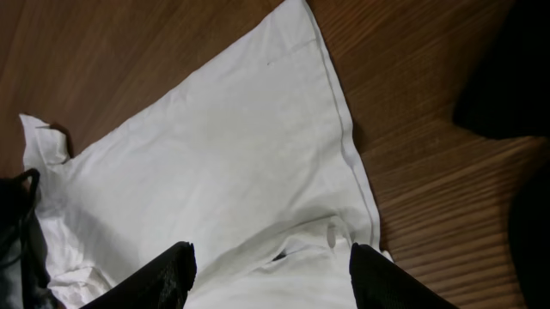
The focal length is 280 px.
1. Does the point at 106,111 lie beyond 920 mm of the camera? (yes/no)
no
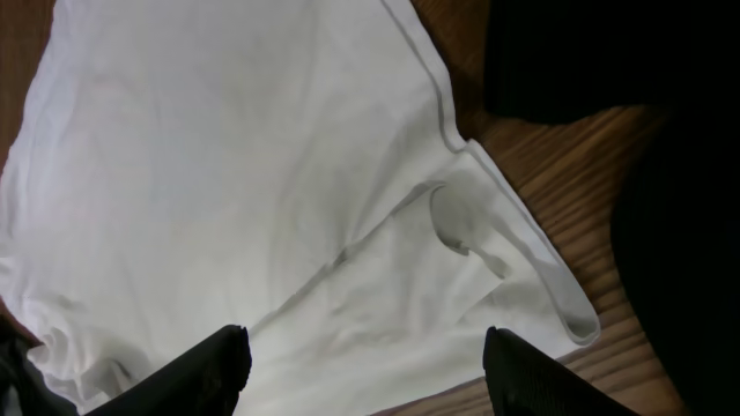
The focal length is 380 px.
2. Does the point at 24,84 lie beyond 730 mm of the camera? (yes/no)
no
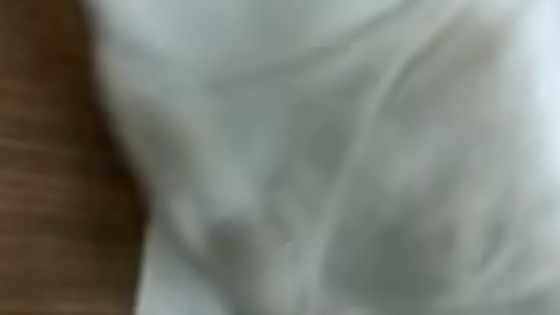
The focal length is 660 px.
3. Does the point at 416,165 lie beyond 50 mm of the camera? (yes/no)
yes
